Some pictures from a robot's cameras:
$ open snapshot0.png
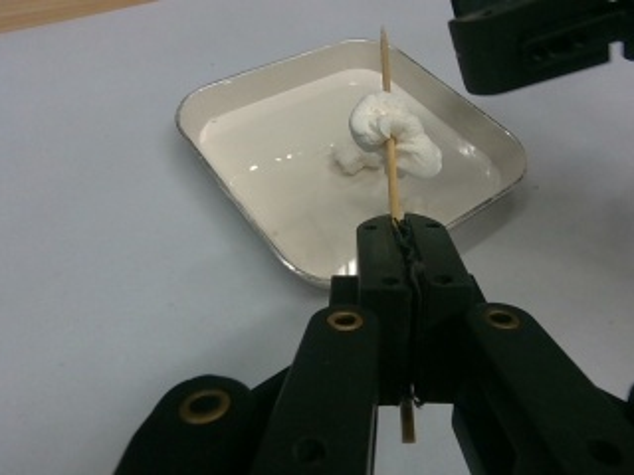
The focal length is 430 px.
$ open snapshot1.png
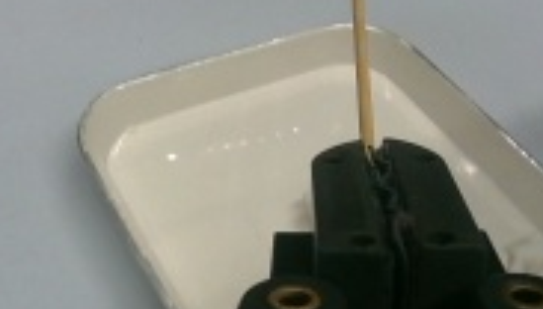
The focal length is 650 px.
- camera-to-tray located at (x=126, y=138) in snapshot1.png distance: 25 cm
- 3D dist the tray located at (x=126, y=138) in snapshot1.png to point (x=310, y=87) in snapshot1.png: 8 cm
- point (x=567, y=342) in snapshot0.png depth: 18 cm
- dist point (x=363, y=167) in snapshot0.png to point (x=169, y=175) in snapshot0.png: 10 cm
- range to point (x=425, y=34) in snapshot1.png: 33 cm
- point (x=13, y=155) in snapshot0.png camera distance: 24 cm
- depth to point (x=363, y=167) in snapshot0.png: 24 cm
